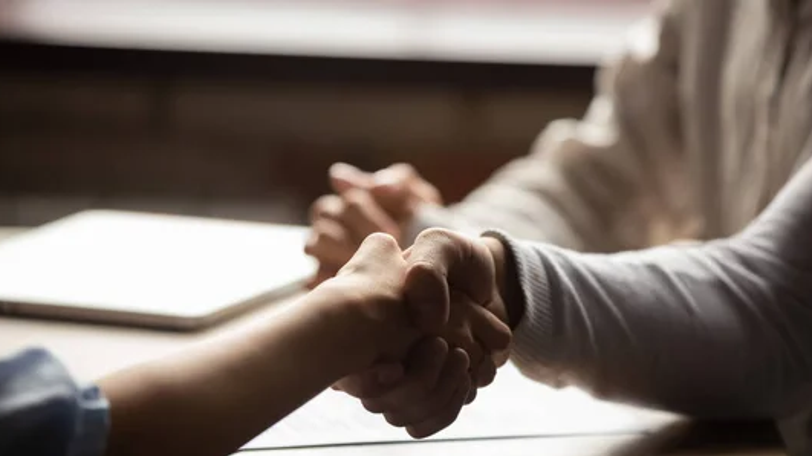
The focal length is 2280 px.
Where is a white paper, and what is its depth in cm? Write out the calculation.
Pixel: (474, 420)
Endpoints: (245, 447), (670, 416)
Apparent span = √((670 − 245)² + (447 − 416)²) = 426 px
True span ≈ 28.0 cm
Distance = focal length × true span ÷ apparent span = 2280 × 28.0 ÷ 426 = 149.9 cm
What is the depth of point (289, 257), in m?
1.82
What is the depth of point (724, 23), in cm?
185.2
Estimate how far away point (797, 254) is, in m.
1.50
